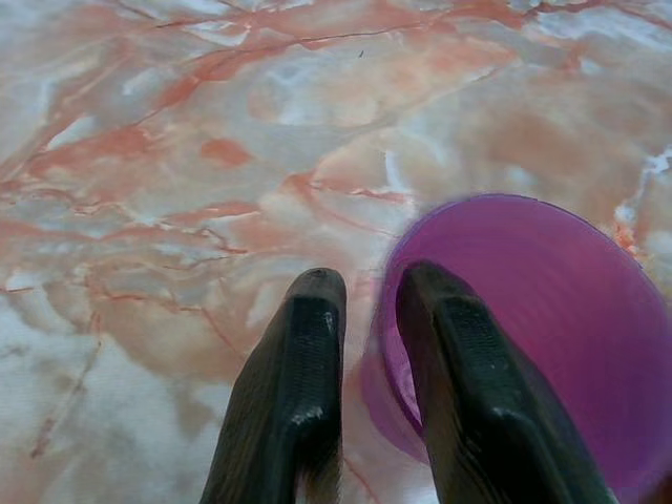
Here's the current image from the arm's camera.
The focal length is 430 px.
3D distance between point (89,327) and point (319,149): 13.7 centimetres
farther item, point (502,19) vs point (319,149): point (502,19)
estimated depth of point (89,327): 16.5 centimetres
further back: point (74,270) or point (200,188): point (200,188)
